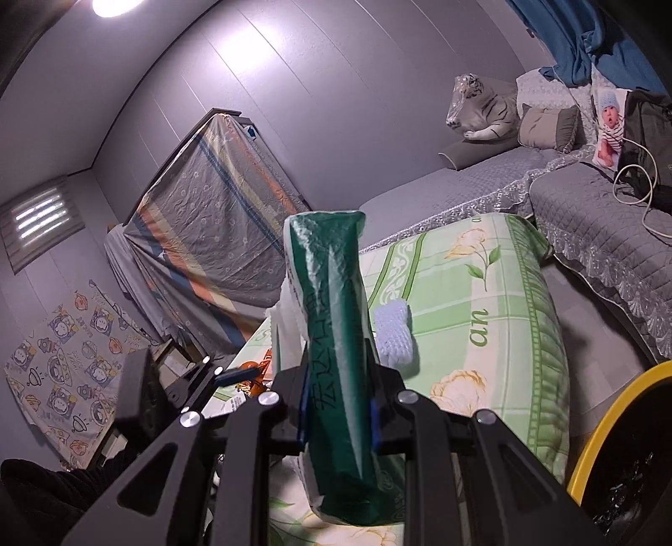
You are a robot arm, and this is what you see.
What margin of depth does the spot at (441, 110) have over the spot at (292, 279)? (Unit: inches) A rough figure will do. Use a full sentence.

The depth gap between the spot at (292, 279) and the farther spot at (441, 110) is 54 in.

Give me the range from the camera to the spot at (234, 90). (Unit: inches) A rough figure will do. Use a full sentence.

The depth of the spot at (234, 90) is 62 in.

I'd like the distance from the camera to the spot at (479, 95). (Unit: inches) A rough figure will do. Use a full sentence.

Relative to the camera, the spot at (479, 95) sits at a depth of 46 in.

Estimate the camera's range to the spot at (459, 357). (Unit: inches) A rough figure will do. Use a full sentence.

The estimated depth of the spot at (459, 357) from the camera is 11 in.

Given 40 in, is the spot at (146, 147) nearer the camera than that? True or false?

false

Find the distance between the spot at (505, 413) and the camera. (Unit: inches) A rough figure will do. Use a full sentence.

Looking through the camera, the spot at (505, 413) is about 8 in away.

